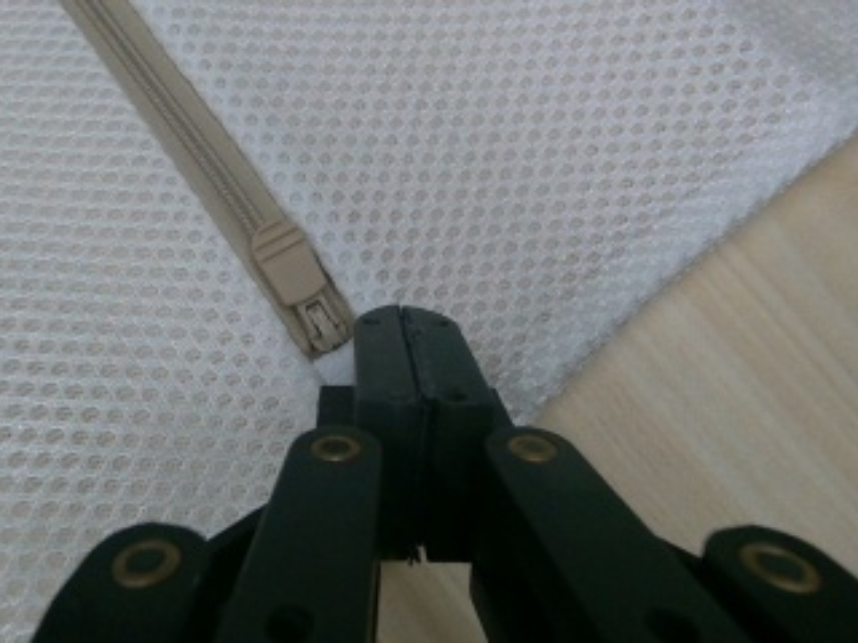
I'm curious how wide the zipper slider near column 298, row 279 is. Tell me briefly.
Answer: Best guess: 1 centimetre.
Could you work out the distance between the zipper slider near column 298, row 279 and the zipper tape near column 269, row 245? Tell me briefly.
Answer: Estimated: 1 centimetre.
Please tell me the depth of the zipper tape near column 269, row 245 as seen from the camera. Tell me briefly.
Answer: 12 centimetres or so.
